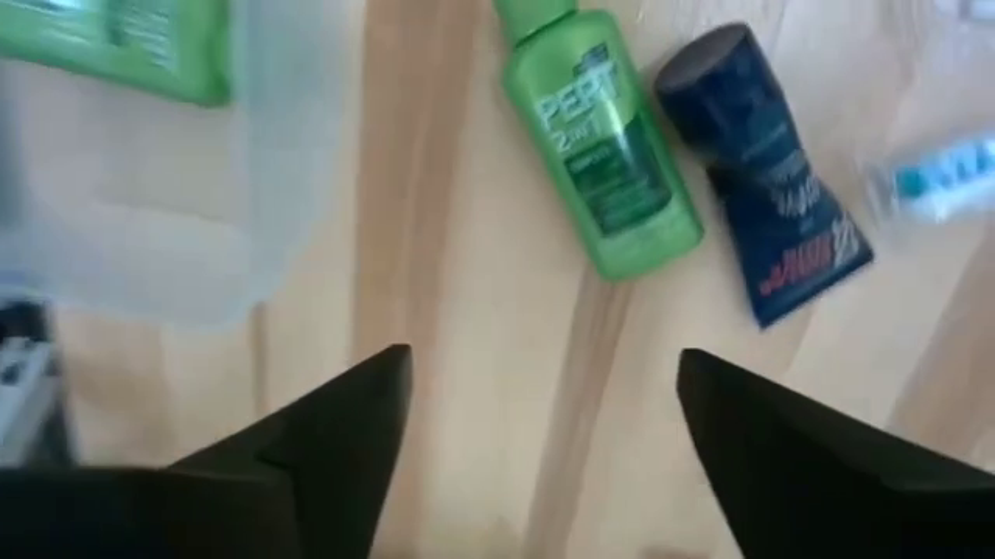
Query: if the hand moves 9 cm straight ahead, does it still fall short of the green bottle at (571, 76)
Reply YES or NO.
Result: NO
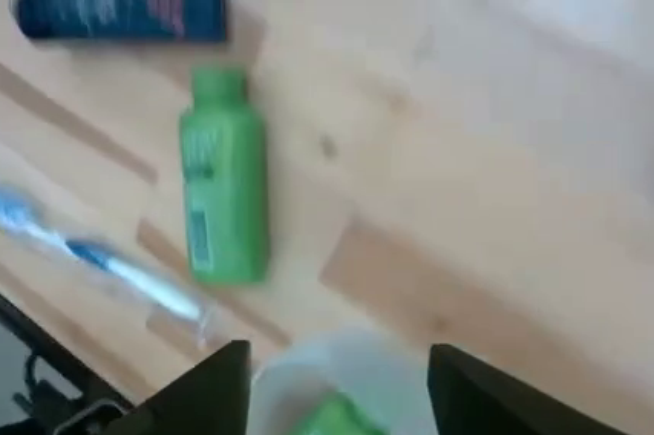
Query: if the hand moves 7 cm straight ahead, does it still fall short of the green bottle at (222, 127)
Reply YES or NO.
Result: YES
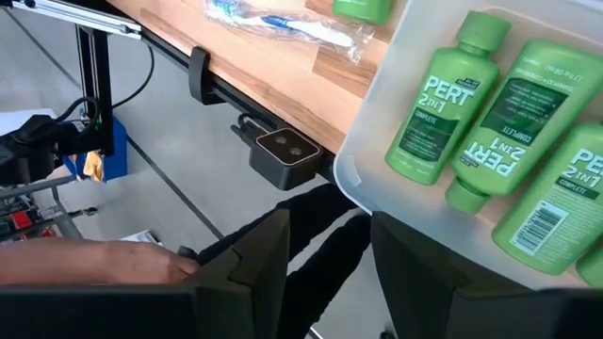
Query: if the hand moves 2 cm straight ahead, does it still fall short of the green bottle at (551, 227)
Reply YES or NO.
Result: YES
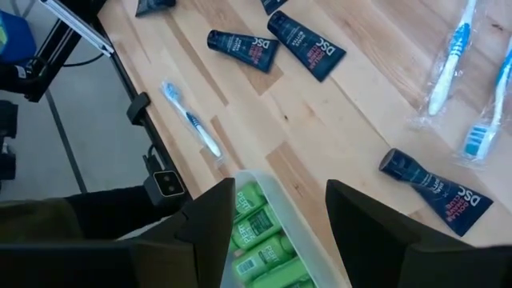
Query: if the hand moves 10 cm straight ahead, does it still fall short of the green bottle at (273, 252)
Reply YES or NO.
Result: YES
